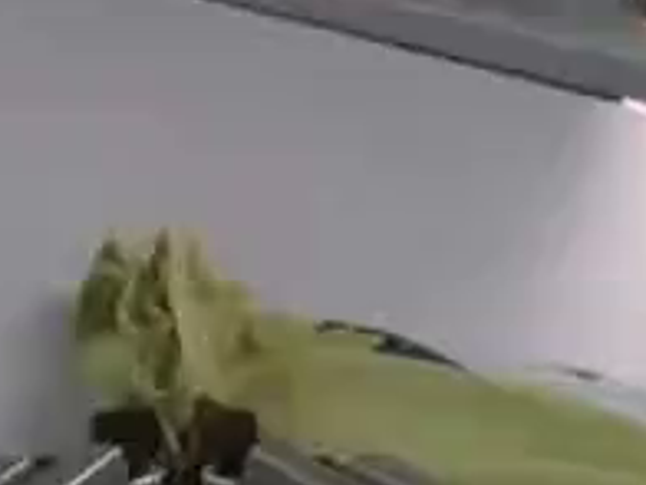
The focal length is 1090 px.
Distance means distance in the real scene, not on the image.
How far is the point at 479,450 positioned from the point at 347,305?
78 millimetres

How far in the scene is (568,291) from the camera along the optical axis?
1.193 feet

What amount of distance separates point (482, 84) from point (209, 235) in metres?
0.305

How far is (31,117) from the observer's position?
36.7cm

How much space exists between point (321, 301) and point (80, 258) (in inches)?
2.65

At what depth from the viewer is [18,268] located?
10.66 inches

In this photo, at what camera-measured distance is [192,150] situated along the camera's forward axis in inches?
15.14

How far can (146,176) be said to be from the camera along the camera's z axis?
35.0 centimetres

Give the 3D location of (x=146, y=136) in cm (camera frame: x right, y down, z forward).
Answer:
(-6.3, -3.7, 38.2)

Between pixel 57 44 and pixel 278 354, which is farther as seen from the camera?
pixel 57 44

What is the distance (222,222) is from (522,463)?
5.16 inches

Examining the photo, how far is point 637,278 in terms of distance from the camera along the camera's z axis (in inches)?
15.48

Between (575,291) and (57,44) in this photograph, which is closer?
(575,291)

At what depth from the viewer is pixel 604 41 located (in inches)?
46.20

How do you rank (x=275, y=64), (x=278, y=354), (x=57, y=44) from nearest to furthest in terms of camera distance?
(x=278, y=354), (x=57, y=44), (x=275, y=64)

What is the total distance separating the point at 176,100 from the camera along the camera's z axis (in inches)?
16.94

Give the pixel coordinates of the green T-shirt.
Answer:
(176,318)

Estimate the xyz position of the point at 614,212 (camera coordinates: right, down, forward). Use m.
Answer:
(0.110, -0.013, 0.451)
